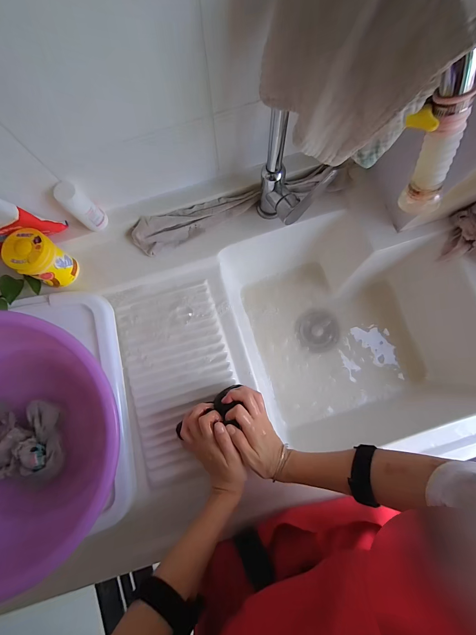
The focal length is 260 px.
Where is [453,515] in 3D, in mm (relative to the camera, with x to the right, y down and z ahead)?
(189, 174, 232)

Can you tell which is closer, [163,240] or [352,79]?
[352,79]

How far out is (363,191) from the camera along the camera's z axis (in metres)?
0.52

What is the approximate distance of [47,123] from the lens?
37.1 cm

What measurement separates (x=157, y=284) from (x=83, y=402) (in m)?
0.25

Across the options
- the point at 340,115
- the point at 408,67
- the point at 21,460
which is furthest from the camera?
the point at 21,460

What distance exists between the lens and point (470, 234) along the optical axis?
0.49 m

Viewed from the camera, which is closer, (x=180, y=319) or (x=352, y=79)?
(x=352, y=79)

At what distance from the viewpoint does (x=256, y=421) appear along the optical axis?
1.297ft

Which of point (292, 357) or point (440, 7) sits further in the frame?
point (292, 357)

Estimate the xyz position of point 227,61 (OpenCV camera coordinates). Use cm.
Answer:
(-1.2, -31.6, 33.1)

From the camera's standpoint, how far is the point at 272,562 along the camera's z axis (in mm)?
330

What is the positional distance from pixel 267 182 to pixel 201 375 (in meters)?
0.36

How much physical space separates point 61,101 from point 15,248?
231 mm

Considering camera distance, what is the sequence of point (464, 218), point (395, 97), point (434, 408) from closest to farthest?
point (395, 97) < point (464, 218) < point (434, 408)

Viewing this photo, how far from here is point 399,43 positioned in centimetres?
20.3

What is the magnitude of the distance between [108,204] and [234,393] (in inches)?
16.07

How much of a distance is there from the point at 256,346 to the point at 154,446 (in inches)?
12.26

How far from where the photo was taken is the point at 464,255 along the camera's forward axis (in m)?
0.51

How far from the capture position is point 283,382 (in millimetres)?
641

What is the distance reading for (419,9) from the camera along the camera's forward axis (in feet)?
0.60

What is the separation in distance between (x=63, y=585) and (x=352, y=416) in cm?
65.0

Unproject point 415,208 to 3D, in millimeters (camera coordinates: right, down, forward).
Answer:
(201, -123, 302)
